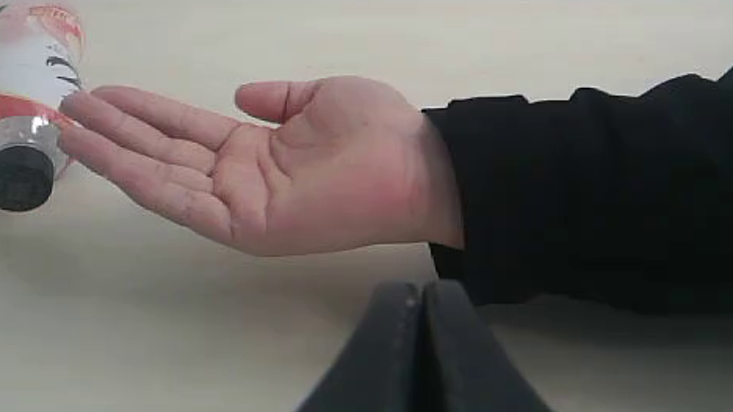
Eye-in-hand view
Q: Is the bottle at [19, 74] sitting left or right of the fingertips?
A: Left.
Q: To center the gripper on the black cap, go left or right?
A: Left.
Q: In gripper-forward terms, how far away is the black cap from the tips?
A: 25.1 cm.
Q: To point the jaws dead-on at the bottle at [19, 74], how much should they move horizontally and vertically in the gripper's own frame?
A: 21.1 cm to the left / 4.8 cm down.
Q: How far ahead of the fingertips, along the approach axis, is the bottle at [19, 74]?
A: 30.4 cm.
